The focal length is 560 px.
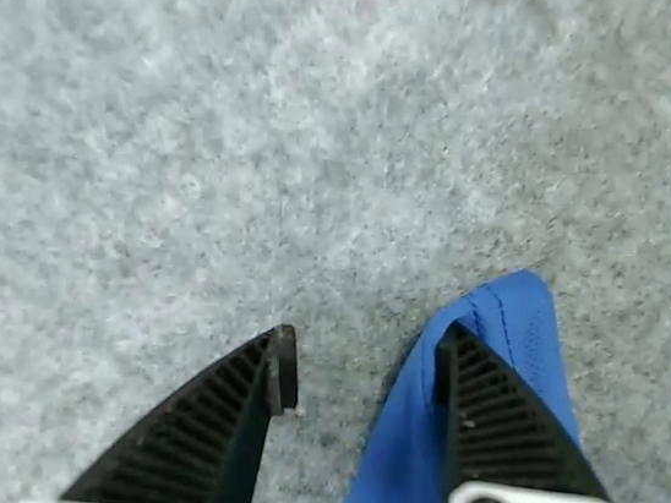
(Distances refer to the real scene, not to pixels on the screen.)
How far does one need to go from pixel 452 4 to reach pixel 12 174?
4.05 inches

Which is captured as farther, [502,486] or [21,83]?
[21,83]

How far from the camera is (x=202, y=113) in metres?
0.12

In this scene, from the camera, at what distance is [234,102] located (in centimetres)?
12.2

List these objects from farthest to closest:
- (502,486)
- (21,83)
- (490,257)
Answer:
(490,257) → (21,83) → (502,486)

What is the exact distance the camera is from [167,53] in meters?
0.12

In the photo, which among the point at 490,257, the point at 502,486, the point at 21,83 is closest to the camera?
the point at 502,486

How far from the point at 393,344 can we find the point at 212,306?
0.05 m

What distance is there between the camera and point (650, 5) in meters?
0.13

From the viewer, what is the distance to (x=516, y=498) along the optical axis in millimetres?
76

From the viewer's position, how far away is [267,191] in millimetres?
127

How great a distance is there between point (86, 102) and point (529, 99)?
0.326ft

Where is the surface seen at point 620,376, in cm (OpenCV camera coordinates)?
(7.6, 3.3, 15.2)

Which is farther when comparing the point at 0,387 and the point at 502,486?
the point at 0,387

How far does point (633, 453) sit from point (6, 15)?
187 mm

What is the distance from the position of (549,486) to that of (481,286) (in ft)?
0.20

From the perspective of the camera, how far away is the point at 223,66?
0.394ft

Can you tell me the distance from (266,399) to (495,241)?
0.221ft

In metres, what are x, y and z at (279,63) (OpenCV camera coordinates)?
(-0.012, -0.041, 0.122)

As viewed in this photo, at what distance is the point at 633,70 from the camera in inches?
5.30

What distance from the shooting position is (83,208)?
121 millimetres

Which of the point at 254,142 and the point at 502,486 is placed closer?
the point at 502,486

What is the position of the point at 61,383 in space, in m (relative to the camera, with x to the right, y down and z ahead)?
(-0.064, 0.031, 0.129)
